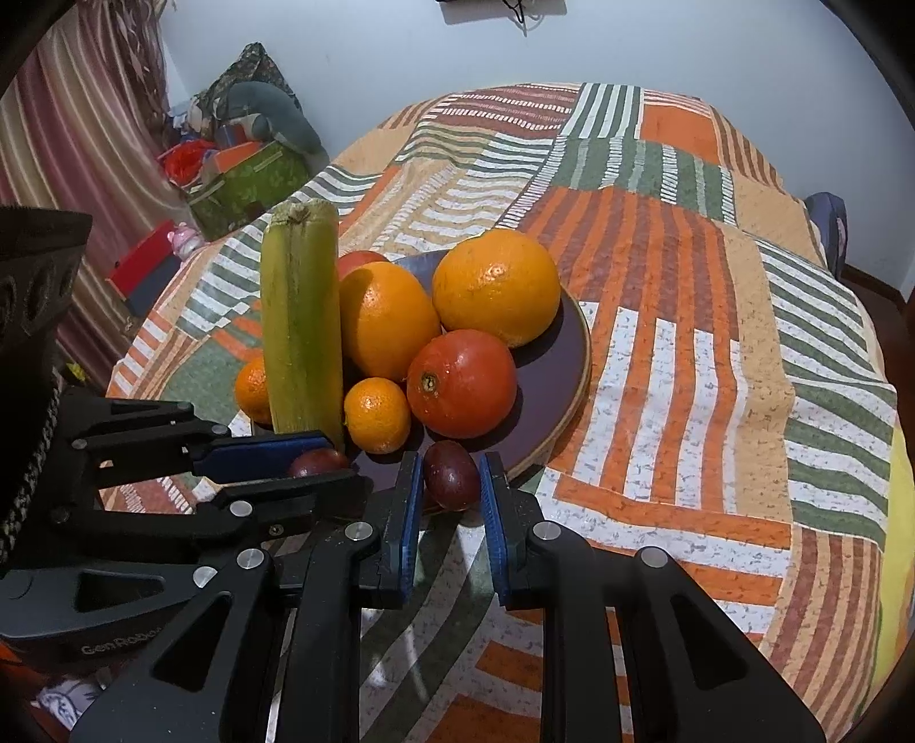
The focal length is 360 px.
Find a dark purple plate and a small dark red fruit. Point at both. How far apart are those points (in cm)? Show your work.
Dark purple plate: pixel (554, 364), depth ≈ 16.4 cm
Small dark red fruit: pixel (449, 470), depth ≈ 11.5 cm
Offset in the image plane ≈ 6.2 cm
Depth offset = 16.4 - 11.5 = 4.9 cm
Straight-line distance = sqrt(offset in the image plane^2 + depth offset^2) = sqrt(6.2^2 + 4.9^2) = 7.9 cm
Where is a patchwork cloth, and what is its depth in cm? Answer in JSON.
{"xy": [735, 437], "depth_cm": 12.6}
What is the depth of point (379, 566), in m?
0.070
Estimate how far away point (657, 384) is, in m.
0.145
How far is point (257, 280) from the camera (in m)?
0.327
